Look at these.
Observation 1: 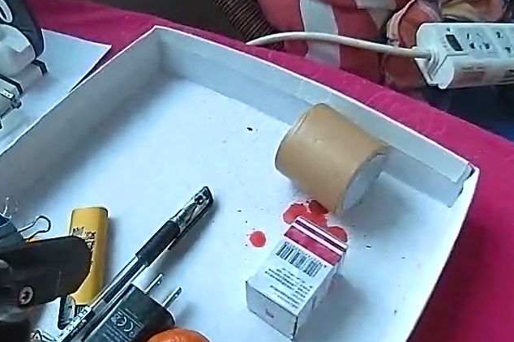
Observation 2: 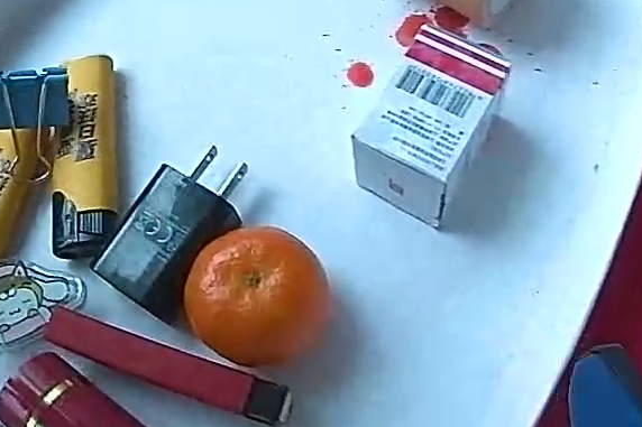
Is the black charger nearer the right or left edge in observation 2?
left

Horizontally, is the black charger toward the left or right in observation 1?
left

